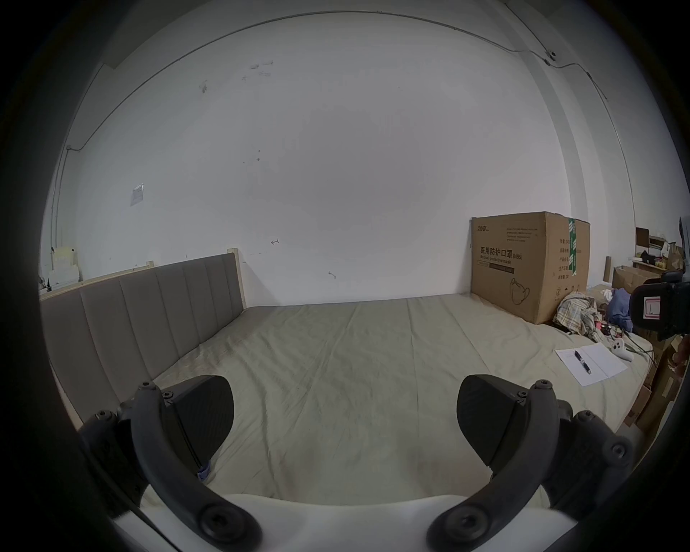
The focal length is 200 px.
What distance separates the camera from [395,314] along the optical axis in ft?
3.128

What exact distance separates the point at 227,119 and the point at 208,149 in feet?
0.831

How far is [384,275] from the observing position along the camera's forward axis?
1204 millimetres

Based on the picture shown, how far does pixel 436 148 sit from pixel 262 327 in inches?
55.98

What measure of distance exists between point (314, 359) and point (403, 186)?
103.5 centimetres

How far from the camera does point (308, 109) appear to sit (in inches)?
39.39

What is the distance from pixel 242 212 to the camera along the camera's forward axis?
1134mm

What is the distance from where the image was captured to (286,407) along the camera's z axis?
403mm

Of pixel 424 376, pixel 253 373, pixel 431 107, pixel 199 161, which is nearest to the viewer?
pixel 424 376

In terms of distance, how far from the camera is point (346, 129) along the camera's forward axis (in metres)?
1.031

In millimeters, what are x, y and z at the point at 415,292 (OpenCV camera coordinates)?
(440, 97, 1223)

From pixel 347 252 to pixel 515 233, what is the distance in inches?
36.30

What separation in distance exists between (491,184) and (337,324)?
1.335m

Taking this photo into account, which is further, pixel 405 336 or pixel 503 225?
pixel 503 225

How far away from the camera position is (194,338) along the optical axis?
683 millimetres

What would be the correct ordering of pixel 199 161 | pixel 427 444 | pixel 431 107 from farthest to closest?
1. pixel 199 161
2. pixel 431 107
3. pixel 427 444

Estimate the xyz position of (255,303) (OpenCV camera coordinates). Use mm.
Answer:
(-580, 171, 1236)

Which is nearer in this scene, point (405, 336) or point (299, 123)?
point (405, 336)

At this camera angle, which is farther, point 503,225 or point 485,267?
point 485,267

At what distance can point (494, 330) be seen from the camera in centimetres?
66.2

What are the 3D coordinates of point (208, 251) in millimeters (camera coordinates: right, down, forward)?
(-924, -170, 1177)

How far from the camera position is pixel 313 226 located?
115.2 cm

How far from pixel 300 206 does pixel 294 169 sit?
237 mm
